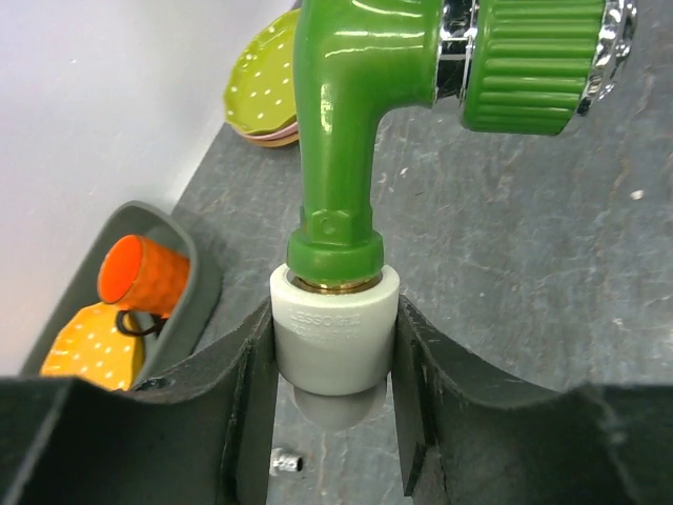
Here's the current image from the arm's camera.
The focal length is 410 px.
Check: the point at (350, 167) nearer than 6 cm to camera?
[A] Yes [B] No
Answer: B
Check the photo: how much farther is the point at (519, 332) than the point at (373, 282)?
[A] 4.7 cm [B] 20.0 cm [C] 2.3 cm [D] 9.7 cm
Answer: B
Checking: how far is the point at (348, 215) from my camera right now?
[A] 3.2 cm [B] 19.8 cm [C] 5.9 cm [D] 10.8 cm
Answer: D
For this image, is the camera closer to the point at (73, 40) or not, when compared with the point at (530, 268)?
[A] No [B] Yes
Answer: A
At what distance from the camera does the point at (613, 166) appear?
[A] 32.2 cm [B] 20.8 cm [C] 49.8 cm [D] 77.0 cm
Answer: A
What's the length of the vector from the point at (350, 167) to the point at (373, 282)?
[A] 3.3 cm [B] 2.0 cm
Answer: A
If you stretched a string from the point at (530, 268) straight to the point at (73, 40), how long would it be?
[A] 21.5 cm [B] 95.9 cm [C] 35.4 cm [D] 58.3 cm
Answer: D
